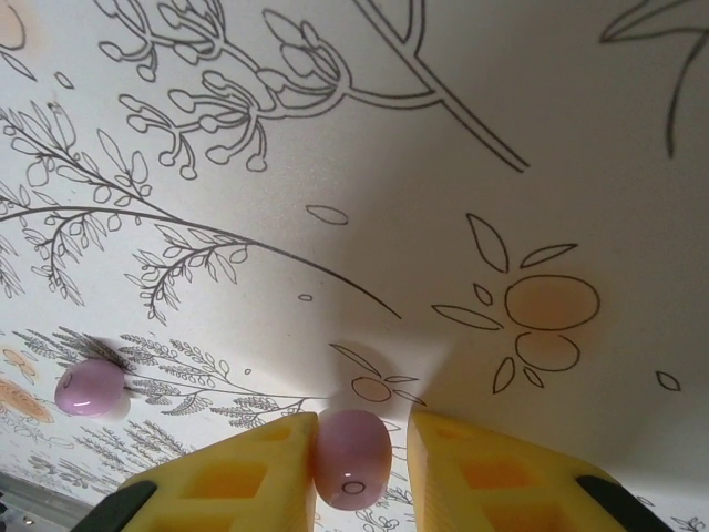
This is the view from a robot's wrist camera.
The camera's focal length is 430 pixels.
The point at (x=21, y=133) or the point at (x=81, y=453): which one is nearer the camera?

point at (x=21, y=133)

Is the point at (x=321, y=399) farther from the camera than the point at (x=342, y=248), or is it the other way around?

point at (x=321, y=399)

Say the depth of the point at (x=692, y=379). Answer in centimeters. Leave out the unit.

6.2

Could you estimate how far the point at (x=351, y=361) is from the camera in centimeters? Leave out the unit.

8.7

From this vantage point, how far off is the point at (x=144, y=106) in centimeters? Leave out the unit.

6.7

